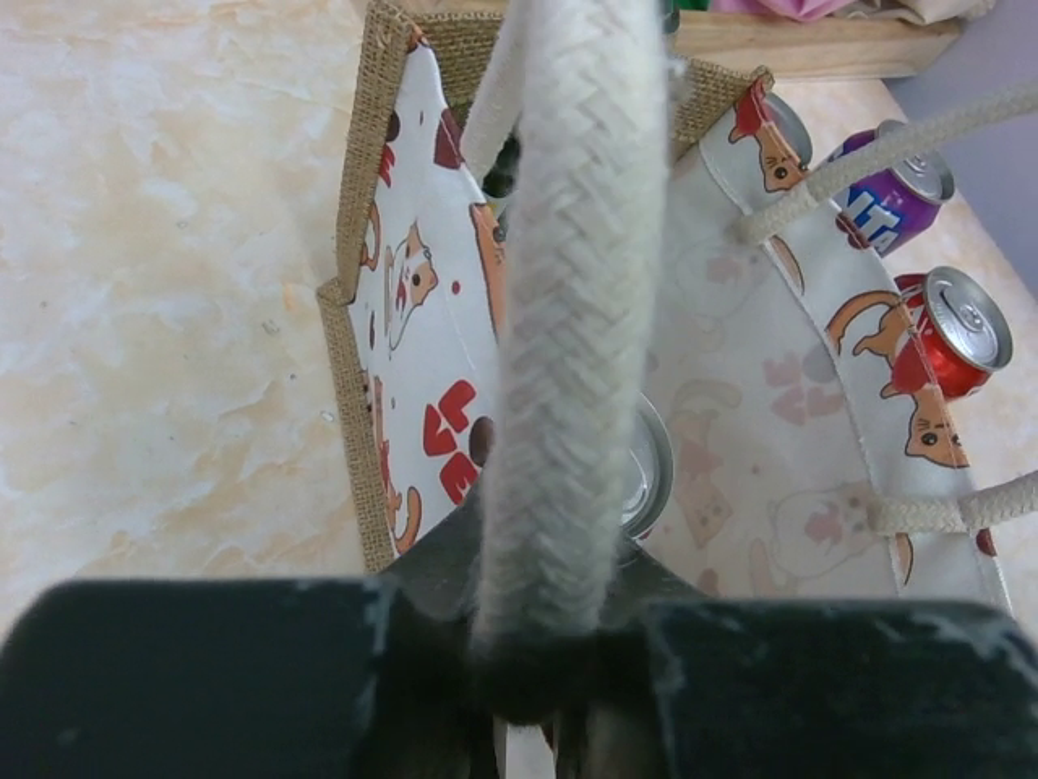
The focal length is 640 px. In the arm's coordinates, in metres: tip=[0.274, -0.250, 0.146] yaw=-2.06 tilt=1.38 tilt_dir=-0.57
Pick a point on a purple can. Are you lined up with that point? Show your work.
Purple can: at (892, 206)
Going straight down, the gripper lands at: (413, 581)
Error right in the image: about 0.208 m
Error up in the image: about 0.183 m
Image right, in the arm's axes = (cos(yaw), sin(yaw)) = (cos(-2.06), sin(-2.06)) = (-0.470, -0.883)
Image up, in the arm's axes = (-sin(yaw), cos(yaw)) = (0.883, -0.470)
Move = error right * image right + error up * image up = 0.208 * (-0.470, -0.883) + 0.183 * (0.883, -0.470) = (0.064, -0.270) m
Target = tip + move = (0.274, -0.250) + (0.064, -0.270) = (0.338, -0.520) m
Distance to move = sqrt(0.064^2 + (-0.270)^2) = 0.277 m
Lined up (within 0.02 m)? 0.277 >= 0.02, so no
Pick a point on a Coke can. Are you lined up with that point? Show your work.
Coke can: at (960, 325)
Going straight down, the gripper lands at: (413, 581)
Error right in the image: about 0.213 m
Error up in the image: about 0.107 m
Image right, in the arm's axes = (cos(yaw), sin(yaw)) = (cos(-2.06), sin(-2.06)) = (-0.470, -0.883)
Image up, in the arm's axes = (-sin(yaw), cos(yaw)) = (0.883, -0.470)
Move = error right * image right + error up * image up = 0.213 * (-0.470, -0.883) + 0.107 * (0.883, -0.470) = (-0.006, -0.238) m
Target = tip + move = (0.274, -0.250) + (-0.006, -0.238) = (0.268, -0.488) m
Distance to move = sqrt((-0.006)^2 + (-0.238)^2) = 0.238 m
Lined up (within 0.02 m)? 0.238 >= 0.02, so no
